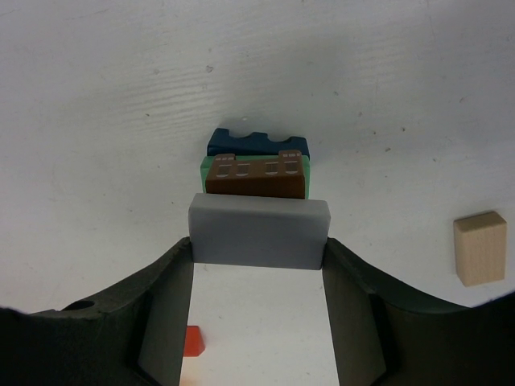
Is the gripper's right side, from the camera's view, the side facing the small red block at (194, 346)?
no

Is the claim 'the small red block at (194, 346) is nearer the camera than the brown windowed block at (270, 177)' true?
no

